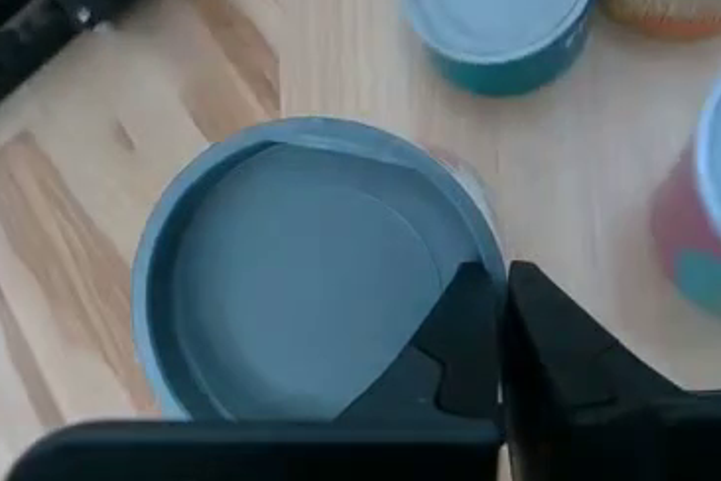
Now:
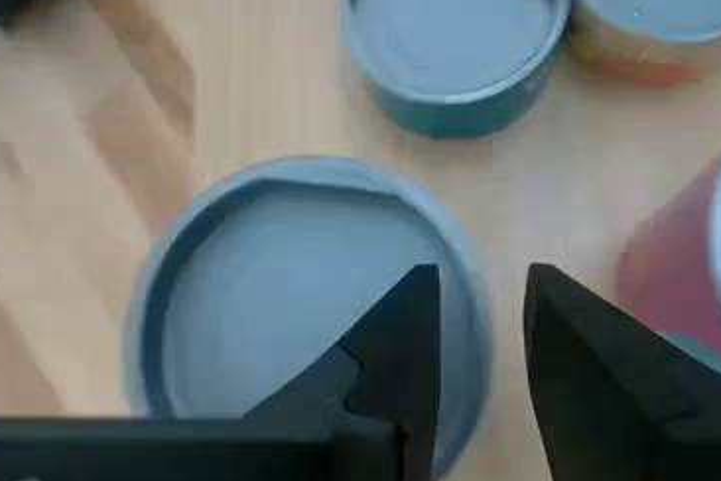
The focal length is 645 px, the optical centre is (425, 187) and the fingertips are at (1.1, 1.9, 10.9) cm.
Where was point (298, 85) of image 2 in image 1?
[368, 56]
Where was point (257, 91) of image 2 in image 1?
[334, 64]
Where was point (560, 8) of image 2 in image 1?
out of view
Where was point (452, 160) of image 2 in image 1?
[502, 115]
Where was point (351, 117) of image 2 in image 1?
[414, 80]
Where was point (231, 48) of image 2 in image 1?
[311, 28]
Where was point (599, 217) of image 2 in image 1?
[636, 163]
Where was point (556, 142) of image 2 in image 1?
[596, 94]
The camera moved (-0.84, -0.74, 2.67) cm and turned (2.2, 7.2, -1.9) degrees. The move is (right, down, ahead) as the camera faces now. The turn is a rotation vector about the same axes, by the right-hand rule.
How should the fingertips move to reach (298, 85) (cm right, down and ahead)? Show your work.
Match in image 1: (368, 56)
Lens distortion: small
With the camera's turn undone = (368, 56) rotated by (-2.2, -7.2, 1.9) degrees = (290, 76)
Parallax in y = 76 − 85 = -9 px, too small to triangulate
Depth by eye ≈ 20.1 cm
Right of the camera = (x − centre x) × depth ÷ focal length = (298 − 425) × 20.1 ÷ 645 = -4.0 cm
Down from the camera = (y − centre y) × depth ÷ focal length = (85 − 187) × 20.1 ÷ 645 = -3.2 cm
Offset = (right, down, depth) − fingertips = (-4.0, -3.2, 20.1) − (1.1, 1.9, 10.9) = (-5.1, -5.1, 9.2) cm
Between the fingers? no
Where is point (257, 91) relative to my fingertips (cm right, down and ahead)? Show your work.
Match in image 1: (334, 64)
Lens distortion: small
With the camera's turn undone = (334, 64) rotated by (-2.2, -7.2, 1.9) degrees = (254, 82)
Parallax in y = 82 − 91 = -9 px, too small to triangulate
Depth by eye ≈ 20.3 cm
Right of the camera = (x − centre x) × depth ÷ focal length = (257 − 425) × 20.3 ÷ 645 = -5.3 cm
Down from the camera = (y − centre y) × depth ÷ focal length = (91 − 187) × 20.3 ÷ 645 = -3.0 cm
Offset = (right, down, depth) − fingertips = (-5.3, -3.0, 20.3) − (1.1, 1.9, 10.9) = (-6.4, -4.9, 9.4) cm
Between the fingers? no
